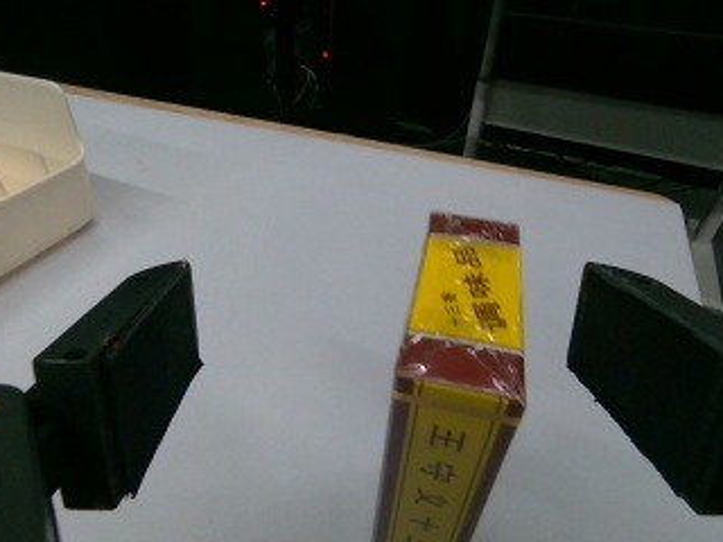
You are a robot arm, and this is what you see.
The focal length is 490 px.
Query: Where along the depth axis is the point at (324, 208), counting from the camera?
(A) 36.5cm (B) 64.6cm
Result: (A) 36.5cm
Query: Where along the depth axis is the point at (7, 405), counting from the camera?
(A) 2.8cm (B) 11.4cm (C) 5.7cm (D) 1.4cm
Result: (C) 5.7cm
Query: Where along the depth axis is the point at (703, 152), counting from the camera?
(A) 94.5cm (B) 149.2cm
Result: (B) 149.2cm
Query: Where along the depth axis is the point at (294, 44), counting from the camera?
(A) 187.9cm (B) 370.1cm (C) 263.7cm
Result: (A) 187.9cm
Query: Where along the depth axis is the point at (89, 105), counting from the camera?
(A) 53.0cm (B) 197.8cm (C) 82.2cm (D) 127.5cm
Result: (A) 53.0cm
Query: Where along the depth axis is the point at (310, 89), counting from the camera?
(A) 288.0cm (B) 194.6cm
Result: (B) 194.6cm
